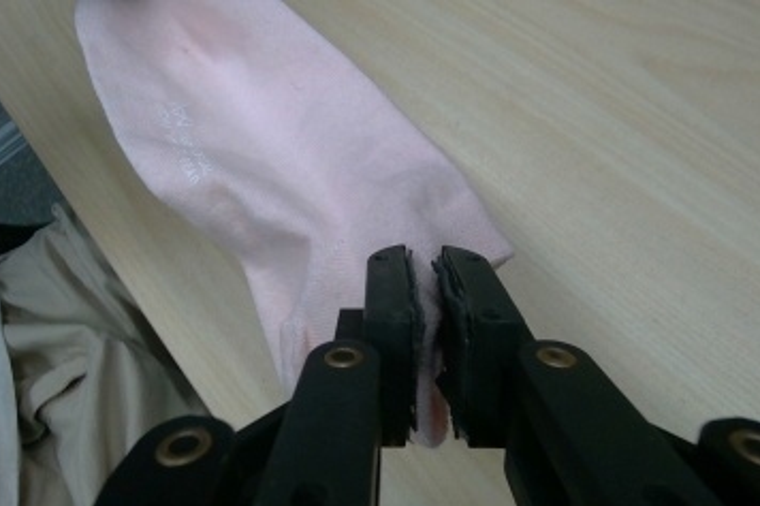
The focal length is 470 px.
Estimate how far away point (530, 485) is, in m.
0.067
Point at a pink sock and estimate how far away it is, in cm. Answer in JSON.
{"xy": [270, 144], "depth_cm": 13.2}
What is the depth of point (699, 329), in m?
0.166
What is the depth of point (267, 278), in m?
0.124
